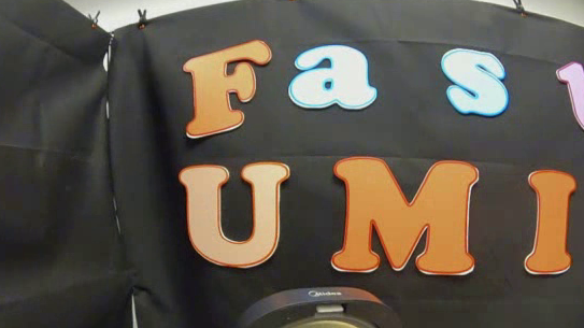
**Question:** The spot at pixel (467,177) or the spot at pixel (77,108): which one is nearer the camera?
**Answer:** spot at pixel (467,177)

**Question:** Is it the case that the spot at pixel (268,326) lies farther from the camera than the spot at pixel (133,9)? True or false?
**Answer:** false

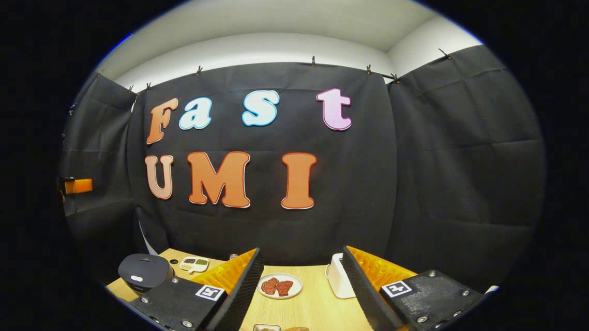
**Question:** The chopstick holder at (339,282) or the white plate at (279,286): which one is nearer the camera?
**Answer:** chopstick holder

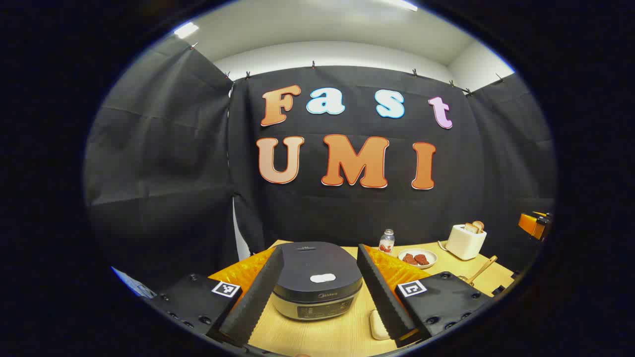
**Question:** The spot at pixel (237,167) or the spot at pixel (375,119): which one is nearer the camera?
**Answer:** spot at pixel (375,119)

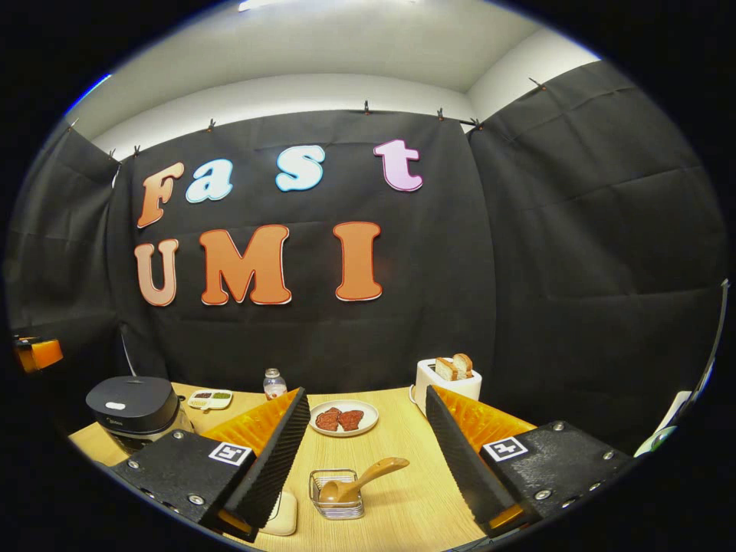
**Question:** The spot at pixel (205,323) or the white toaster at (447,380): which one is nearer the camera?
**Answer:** white toaster at (447,380)

